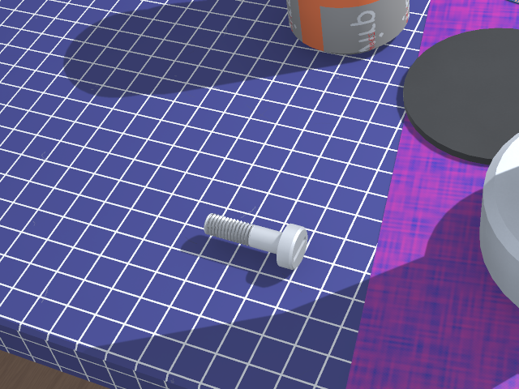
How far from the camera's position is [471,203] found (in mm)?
419

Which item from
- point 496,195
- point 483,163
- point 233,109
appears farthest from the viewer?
point 233,109

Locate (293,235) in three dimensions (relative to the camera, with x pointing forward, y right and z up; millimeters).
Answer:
(395, 14, -17)

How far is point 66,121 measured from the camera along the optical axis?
0.487 meters

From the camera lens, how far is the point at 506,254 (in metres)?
0.364

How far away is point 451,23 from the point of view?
1.646 ft

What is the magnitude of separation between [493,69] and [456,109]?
1.35 inches

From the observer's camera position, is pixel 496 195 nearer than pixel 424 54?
Yes

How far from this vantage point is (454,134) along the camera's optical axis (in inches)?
17.41

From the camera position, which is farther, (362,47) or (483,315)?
(362,47)

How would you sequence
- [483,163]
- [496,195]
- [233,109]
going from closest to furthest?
[496,195], [483,163], [233,109]

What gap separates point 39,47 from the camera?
0.531 meters

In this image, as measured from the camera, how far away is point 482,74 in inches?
18.38

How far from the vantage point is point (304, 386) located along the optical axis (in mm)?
369

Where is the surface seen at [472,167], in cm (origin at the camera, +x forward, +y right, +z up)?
(43.3, 9.7, 1.2)

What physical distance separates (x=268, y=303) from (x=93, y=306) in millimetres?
76

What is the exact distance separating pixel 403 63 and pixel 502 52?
4.9cm

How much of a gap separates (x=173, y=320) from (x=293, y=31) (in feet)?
0.600

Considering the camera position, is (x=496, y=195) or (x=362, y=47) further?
(x=362, y=47)

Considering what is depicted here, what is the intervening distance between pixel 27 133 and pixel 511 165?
243 millimetres

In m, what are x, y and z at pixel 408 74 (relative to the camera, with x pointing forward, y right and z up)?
(0.473, 0.074, 0.060)

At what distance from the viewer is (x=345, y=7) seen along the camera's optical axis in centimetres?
46.6

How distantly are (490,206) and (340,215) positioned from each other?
2.91 inches
